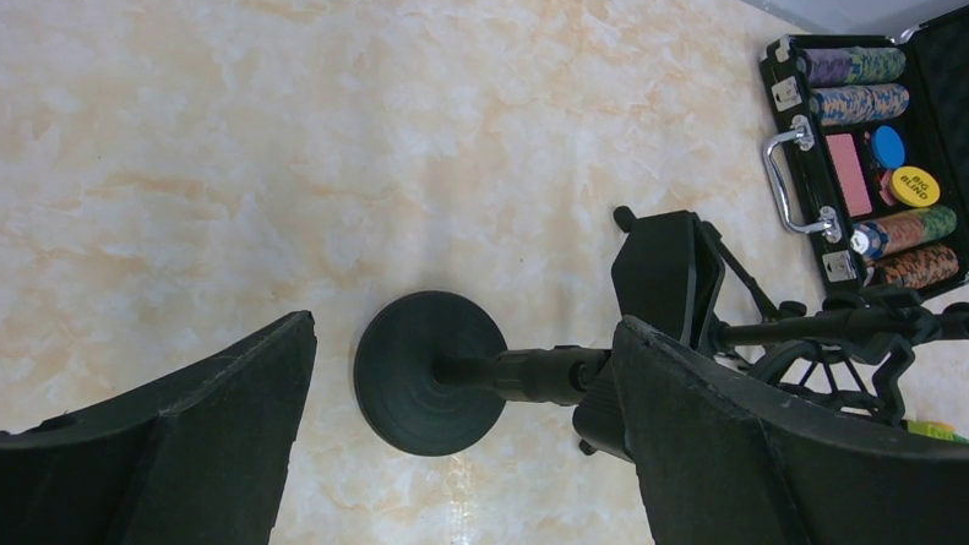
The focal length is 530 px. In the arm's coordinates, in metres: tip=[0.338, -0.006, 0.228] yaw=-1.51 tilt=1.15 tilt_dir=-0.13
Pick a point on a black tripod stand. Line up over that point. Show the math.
Black tripod stand: pixel (440, 374)
Where the gripper would land: (332, 365)
Offset right in the image ≈ 0.067 m
Offset up in the image ≈ -0.005 m
Image right, in the arm's axes = (cos(yaw), sin(yaw)) = (cos(-1.51), sin(-1.51)) = (0.061, -0.998)
Image up, in the arm's axes = (-sin(yaw), cos(yaw)) = (0.998, 0.061)
Move = offset right · image right + offset up · image up = 0.067 · (0.061, -0.998) + (-0.005) · (0.998, 0.061) = (-0.001, -0.067) m
Goal = tip + move = (0.338, -0.006) + (-0.001, -0.067) = (0.337, -0.073) m
Distance to move = √((-0.001)² + (-0.067)²) = 0.067 m
Lined up before moving (within 0.02 m)? 0.067 ≥ 0.02, so no
